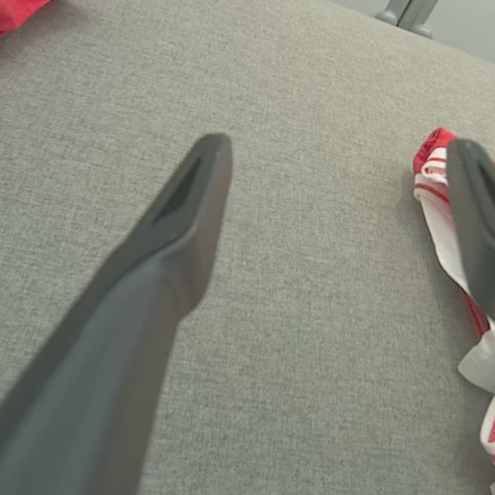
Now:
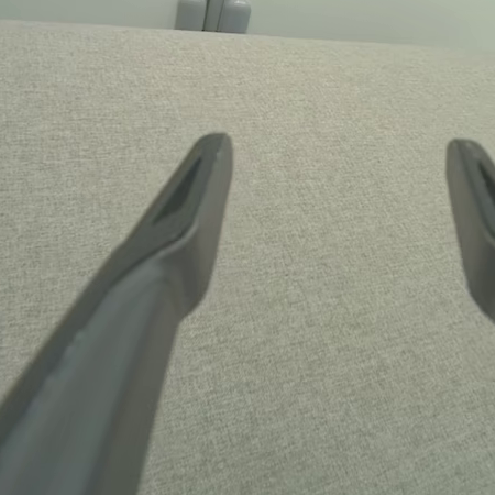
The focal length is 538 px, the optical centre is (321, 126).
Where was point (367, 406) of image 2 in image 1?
out of view
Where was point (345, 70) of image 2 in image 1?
out of view
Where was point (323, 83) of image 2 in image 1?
out of view
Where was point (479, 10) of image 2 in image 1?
out of view
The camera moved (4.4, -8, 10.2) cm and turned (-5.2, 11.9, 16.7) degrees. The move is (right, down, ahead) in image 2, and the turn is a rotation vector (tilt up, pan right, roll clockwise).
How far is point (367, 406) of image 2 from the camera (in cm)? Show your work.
In image 1: out of view, so can't triangulate
Estimated depth ≈ 22.4 cm
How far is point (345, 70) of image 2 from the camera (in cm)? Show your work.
In image 1: out of view, so can't triangulate
Estimated depth ≈ 45.7 cm
